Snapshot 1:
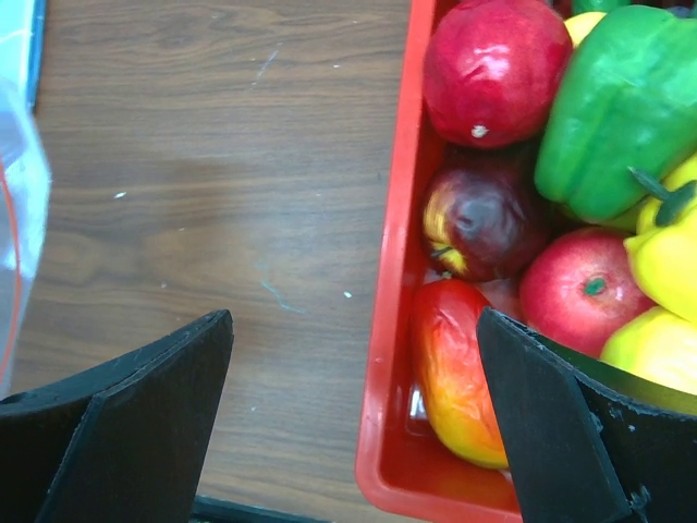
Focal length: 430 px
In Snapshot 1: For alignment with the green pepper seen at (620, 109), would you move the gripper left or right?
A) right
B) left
A) right
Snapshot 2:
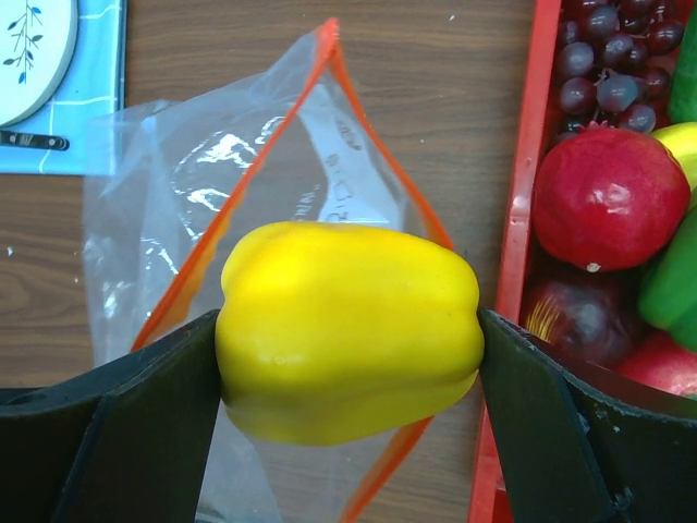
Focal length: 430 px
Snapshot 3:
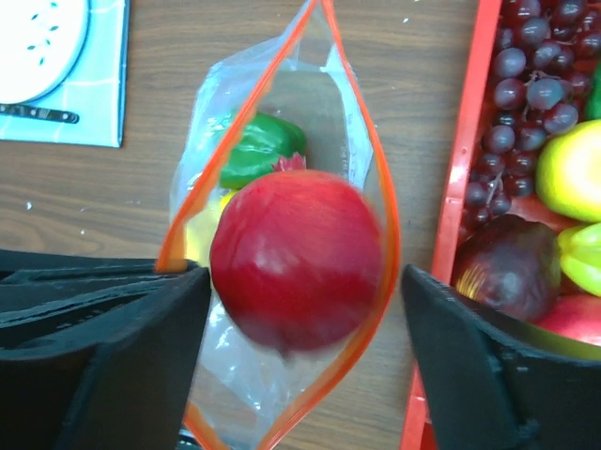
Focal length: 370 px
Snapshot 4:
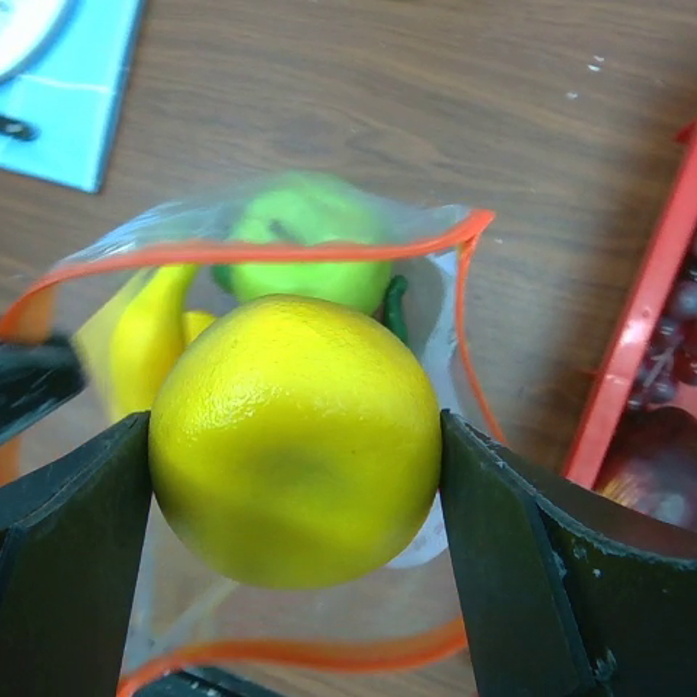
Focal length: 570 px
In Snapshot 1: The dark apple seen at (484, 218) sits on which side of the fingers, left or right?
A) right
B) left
A) right
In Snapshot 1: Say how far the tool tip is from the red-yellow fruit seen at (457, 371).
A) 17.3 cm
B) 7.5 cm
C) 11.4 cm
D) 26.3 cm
C) 11.4 cm
